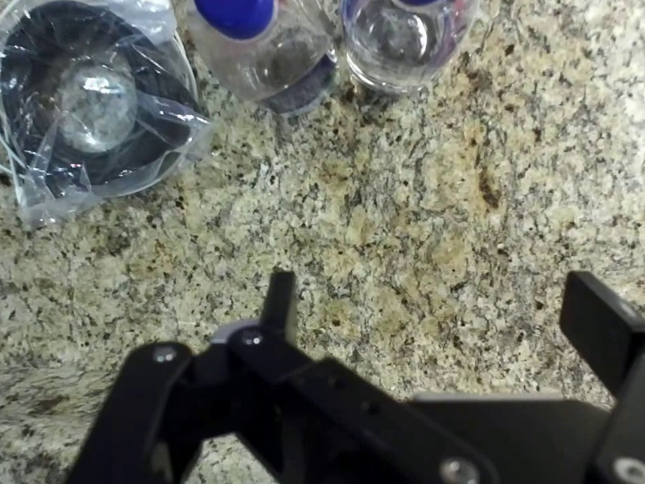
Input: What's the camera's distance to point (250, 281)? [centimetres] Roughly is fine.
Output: 40
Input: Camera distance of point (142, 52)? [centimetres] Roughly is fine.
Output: 35
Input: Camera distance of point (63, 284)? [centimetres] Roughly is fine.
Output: 41
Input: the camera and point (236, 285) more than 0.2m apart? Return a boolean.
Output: true
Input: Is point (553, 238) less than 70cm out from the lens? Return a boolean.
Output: true
